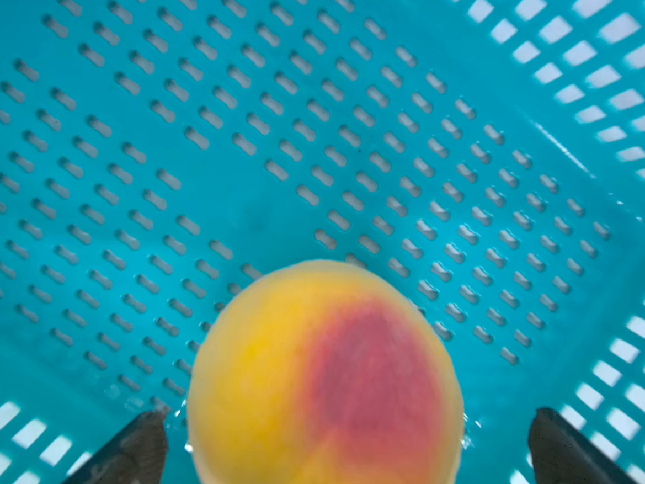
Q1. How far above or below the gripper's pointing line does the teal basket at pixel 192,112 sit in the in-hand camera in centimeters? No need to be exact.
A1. Roughly 6 cm up.

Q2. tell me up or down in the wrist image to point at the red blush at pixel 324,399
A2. It's up.

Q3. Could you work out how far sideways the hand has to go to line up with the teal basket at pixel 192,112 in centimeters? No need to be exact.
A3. It comes to 5 cm to the left.

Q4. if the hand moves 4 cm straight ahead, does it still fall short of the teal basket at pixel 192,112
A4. yes

